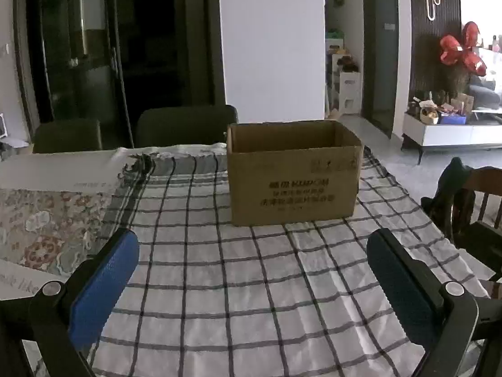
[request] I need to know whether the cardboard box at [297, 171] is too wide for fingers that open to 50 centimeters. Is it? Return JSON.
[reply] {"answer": false}
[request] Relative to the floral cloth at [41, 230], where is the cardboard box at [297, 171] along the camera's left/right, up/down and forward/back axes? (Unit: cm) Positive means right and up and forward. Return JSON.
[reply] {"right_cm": 53.9, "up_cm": 14.2, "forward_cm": -1.4}
